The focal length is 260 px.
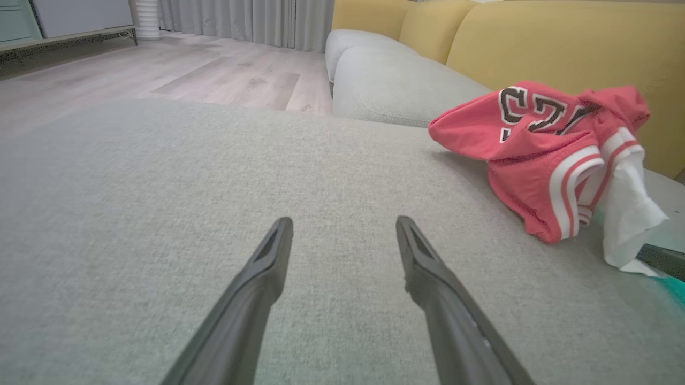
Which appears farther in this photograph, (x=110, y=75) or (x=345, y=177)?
(x=110, y=75)

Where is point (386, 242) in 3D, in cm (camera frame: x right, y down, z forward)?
(3.1, 2.7, 18.6)

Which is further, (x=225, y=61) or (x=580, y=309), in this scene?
(x=225, y=61)

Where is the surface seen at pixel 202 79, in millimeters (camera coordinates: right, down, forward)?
(-918, -819, 1683)

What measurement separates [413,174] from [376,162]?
0.130ft

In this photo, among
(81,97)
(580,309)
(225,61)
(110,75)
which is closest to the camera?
(580,309)

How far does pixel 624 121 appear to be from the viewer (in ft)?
0.560

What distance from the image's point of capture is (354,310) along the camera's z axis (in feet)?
0.479

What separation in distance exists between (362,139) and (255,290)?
272 mm

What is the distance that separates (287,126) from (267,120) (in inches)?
1.24

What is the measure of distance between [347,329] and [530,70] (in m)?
1.079

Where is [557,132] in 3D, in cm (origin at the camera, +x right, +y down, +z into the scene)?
(17.2, -5.8, 20.3)

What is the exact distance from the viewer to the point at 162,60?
1.921 meters

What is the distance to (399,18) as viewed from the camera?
2355 mm

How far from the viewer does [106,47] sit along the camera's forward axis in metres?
2.045

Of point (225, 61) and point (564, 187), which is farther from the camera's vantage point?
point (225, 61)

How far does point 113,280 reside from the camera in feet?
0.457

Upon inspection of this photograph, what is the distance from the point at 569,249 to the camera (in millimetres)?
208

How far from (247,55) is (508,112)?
2.817 metres

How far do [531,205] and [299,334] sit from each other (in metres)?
0.202

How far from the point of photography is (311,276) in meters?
0.158

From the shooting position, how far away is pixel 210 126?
29.8 centimetres

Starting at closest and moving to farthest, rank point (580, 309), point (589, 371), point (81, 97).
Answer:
point (589, 371), point (580, 309), point (81, 97)
